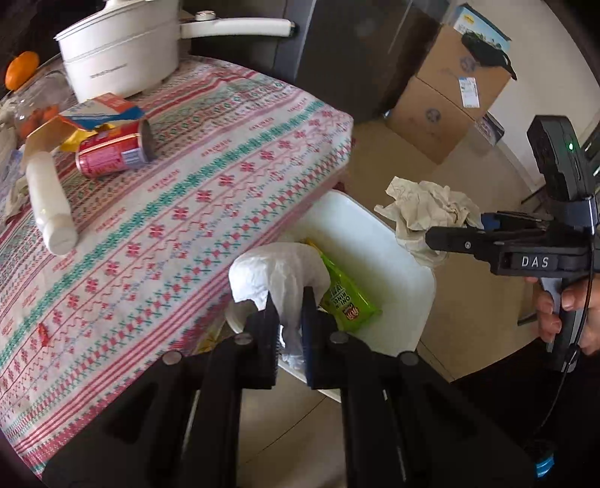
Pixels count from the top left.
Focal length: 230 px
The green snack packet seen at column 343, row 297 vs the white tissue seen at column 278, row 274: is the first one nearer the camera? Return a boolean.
False
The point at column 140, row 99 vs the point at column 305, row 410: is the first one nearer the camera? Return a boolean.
True
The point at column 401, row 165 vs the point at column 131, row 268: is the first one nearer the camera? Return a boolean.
False
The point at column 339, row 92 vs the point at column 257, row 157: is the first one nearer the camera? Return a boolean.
False
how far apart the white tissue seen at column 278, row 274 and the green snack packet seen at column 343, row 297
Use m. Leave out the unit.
0.298
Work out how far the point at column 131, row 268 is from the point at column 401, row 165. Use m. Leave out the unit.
0.908
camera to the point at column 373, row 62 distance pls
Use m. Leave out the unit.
0.522
